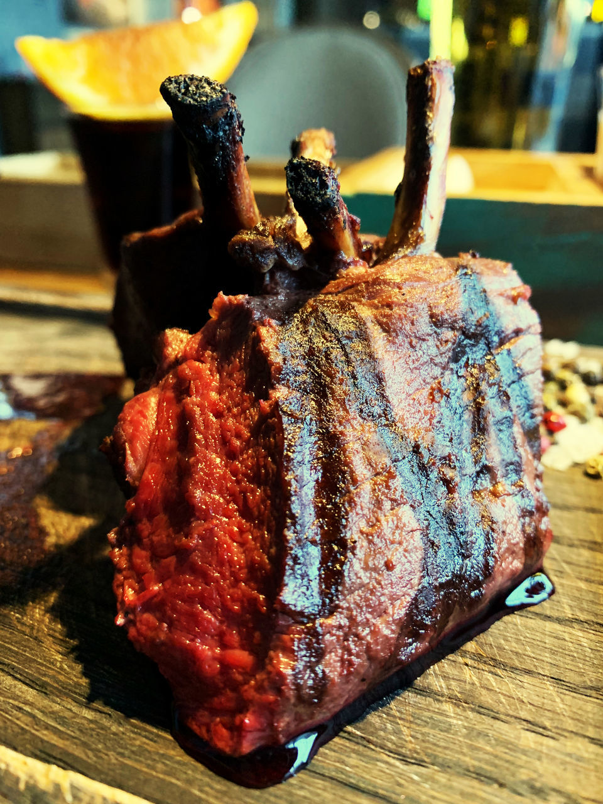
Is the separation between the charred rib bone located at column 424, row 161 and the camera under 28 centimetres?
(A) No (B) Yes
B
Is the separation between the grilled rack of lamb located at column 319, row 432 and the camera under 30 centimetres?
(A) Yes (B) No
A
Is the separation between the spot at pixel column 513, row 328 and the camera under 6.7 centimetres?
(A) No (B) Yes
A
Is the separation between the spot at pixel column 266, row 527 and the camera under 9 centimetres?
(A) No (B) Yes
A
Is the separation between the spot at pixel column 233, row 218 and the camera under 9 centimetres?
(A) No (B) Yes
A
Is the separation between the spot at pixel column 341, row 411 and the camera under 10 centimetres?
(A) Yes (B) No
B
